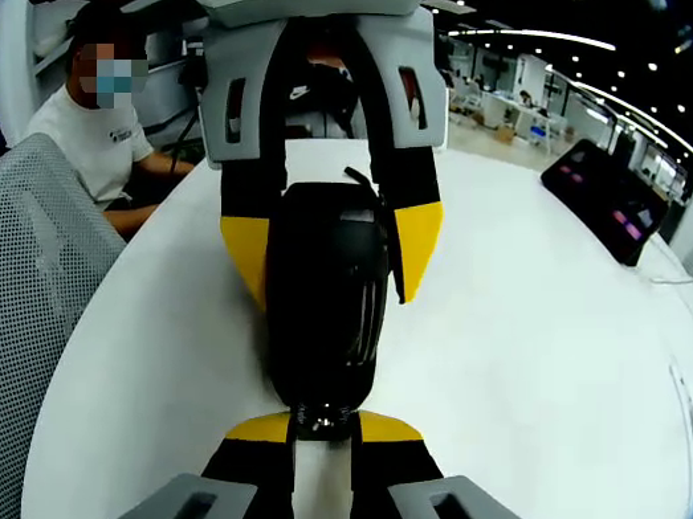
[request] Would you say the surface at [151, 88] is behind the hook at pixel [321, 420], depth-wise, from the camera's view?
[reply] yes
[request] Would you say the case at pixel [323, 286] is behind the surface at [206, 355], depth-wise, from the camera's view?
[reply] no
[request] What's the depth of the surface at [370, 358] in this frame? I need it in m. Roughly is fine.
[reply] The range from the camera to the surface at [370, 358] is 0.11 m.
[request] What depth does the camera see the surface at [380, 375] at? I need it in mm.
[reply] Along the camera's viewing axis, the surface at [380, 375] is 147 mm out.
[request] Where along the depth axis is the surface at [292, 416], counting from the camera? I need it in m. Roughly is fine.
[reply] From the lens, the surface at [292, 416] is about 0.10 m away.
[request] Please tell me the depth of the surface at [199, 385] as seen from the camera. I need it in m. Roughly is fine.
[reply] The surface at [199, 385] appears at a camera distance of 0.13 m.
